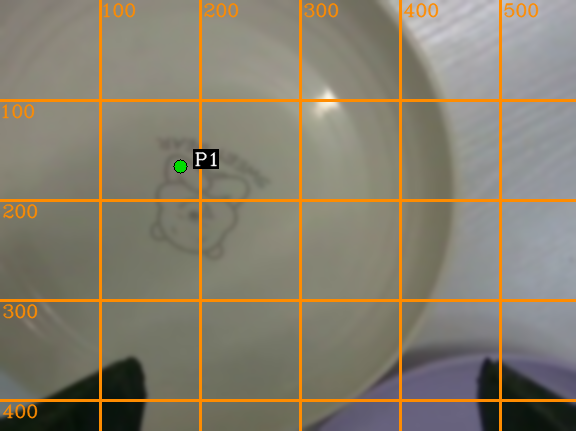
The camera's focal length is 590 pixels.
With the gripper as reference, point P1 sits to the left.
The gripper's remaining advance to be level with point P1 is 10.8 cm.
